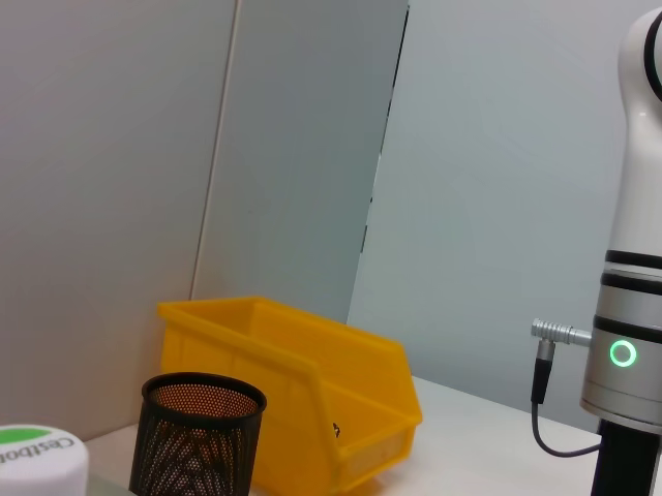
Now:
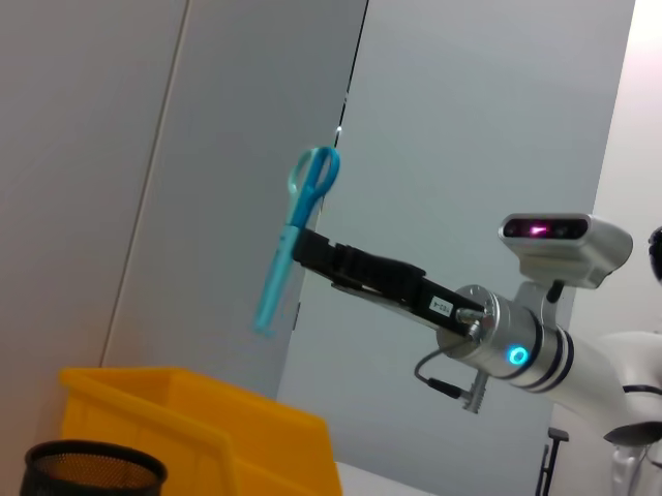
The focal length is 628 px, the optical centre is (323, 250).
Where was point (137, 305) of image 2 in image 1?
[218, 240]
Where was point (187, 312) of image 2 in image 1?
[264, 243]
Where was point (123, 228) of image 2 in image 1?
[201, 169]
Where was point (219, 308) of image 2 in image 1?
[293, 237]
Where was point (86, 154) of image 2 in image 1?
[162, 100]
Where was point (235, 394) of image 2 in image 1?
[315, 320]
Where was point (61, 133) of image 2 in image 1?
[138, 83]
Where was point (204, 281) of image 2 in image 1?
[277, 213]
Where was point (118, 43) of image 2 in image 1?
out of view
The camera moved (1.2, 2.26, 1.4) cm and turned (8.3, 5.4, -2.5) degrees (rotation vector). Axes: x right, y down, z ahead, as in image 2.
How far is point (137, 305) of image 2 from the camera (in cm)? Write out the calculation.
Same point in image 1: (218, 240)
Lens distortion: small
With the camera's turn undone = (218, 240) rotated by (-8.3, -5.4, 2.5) degrees = (153, 326)
Disparity in y = 326 - 305 = 21 px
Pixels from centre = 326 - 250 = 76 px
Depth = (focal length * move down - pixels from centre * move ahead) / disparity = (628 * 2.26 - 76 * 1.4) / 21 = (1419.28 - 106.4) / 21 = 1312.88 / 21 = 62.5 cm
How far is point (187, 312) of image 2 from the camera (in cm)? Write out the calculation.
Same point in image 1: (264, 243)
Lens distortion: small
With the camera's turn undone = (264, 243) rotated by (-8.3, -5.4, 2.5) degrees = (201, 331)
Disparity in y = 331 - 312 = 19 px
Pixels from centre = 331 - 250 = 81 px
Depth = (focal length * move down - pixels from centre * move ahead) / disparity = (628 * 2.26 - 81 * 1.4) / 19 = (1419.28 - 113.4) / 19 = 1305.88 / 19 = 68.7 cm
